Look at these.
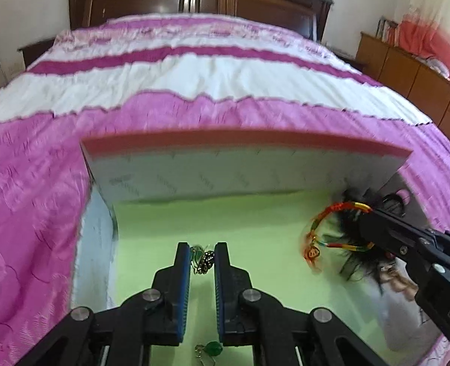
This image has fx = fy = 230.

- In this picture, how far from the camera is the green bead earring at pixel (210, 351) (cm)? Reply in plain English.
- Around 10.8 cm.
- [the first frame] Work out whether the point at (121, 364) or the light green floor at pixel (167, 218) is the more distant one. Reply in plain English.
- My answer is the light green floor at pixel (167, 218).
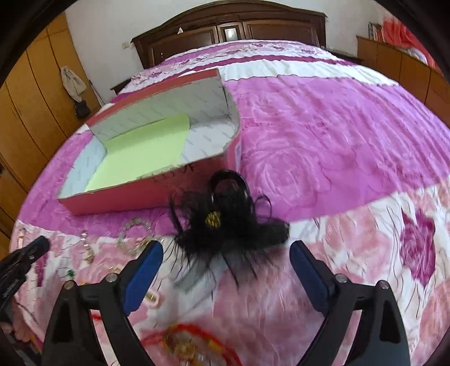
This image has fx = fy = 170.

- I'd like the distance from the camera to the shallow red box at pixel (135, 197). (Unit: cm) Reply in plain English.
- Roughly 15.5 cm from the viewpoint.
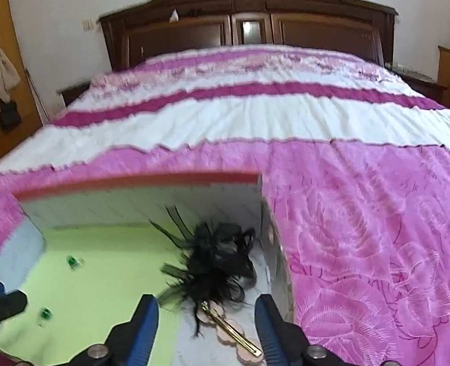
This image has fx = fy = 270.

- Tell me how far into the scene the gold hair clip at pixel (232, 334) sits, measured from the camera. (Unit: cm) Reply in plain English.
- Looks like 16.9 cm.
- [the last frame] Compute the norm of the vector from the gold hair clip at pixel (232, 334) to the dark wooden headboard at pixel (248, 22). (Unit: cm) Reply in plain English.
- Around 178.1 cm.
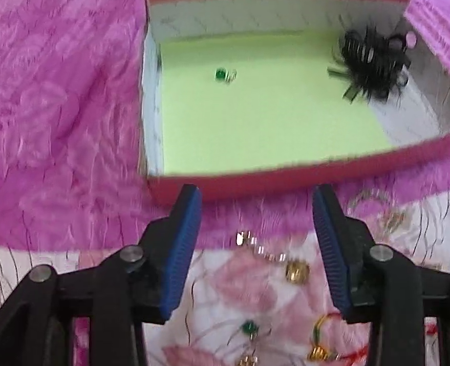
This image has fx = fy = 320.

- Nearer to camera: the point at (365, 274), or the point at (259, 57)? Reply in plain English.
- Looks like the point at (365, 274).
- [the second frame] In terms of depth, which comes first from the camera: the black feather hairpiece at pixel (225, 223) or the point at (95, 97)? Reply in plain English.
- The black feather hairpiece at pixel (225, 223) is nearer.
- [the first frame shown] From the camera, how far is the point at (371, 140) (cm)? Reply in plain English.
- Looks like 15.2 cm.
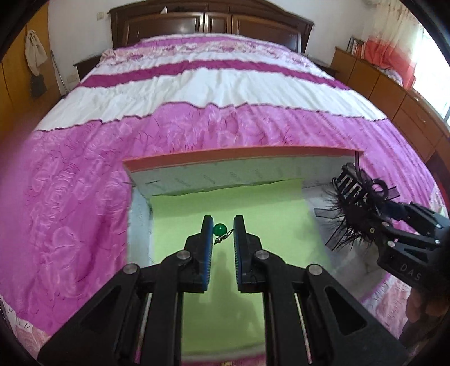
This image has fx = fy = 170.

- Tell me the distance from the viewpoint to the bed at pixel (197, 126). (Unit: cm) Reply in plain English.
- Maybe 28.2 cm.
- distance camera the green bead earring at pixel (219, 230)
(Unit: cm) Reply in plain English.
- The camera is 11.8 cm from the green bead earring at pixel (219, 230).
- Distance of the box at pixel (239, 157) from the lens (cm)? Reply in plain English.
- That's 15.0 cm.
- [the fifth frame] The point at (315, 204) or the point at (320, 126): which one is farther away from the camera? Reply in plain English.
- Looks like the point at (320, 126).
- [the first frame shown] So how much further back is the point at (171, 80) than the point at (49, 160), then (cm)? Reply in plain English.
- 16.4 cm, approximately.
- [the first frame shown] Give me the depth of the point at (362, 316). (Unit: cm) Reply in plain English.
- That's 13.5 cm.
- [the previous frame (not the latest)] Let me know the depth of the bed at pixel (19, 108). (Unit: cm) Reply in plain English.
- Depth: 24.9 cm.
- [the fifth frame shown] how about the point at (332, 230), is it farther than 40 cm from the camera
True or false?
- False
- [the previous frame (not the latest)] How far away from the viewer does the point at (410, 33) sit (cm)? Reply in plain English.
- It's 26.9 cm away.
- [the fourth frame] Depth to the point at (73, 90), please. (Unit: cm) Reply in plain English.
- Maybe 25.9 cm.
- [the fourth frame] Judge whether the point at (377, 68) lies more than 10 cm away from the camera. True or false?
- True
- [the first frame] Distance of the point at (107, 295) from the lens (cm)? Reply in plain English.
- The point at (107, 295) sits about 12.4 cm away.
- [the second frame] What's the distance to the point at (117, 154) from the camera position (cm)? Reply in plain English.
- It's 27.3 cm away.
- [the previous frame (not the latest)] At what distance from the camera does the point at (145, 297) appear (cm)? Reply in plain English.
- It's 7.0 cm away.
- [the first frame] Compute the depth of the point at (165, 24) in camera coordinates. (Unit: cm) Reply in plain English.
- That's 97.0 cm.
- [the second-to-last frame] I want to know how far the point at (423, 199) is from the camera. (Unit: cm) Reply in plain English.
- 23.2 cm.
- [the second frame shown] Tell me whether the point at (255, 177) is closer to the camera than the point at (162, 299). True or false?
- False
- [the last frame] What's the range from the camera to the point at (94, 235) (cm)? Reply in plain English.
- I'd say 14.8 cm.
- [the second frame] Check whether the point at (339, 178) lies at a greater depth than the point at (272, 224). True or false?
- True
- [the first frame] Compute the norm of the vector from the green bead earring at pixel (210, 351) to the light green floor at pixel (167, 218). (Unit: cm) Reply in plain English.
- That's roughly 9.9 cm.
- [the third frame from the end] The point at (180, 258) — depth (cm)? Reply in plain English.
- About 24.2 cm from the camera.
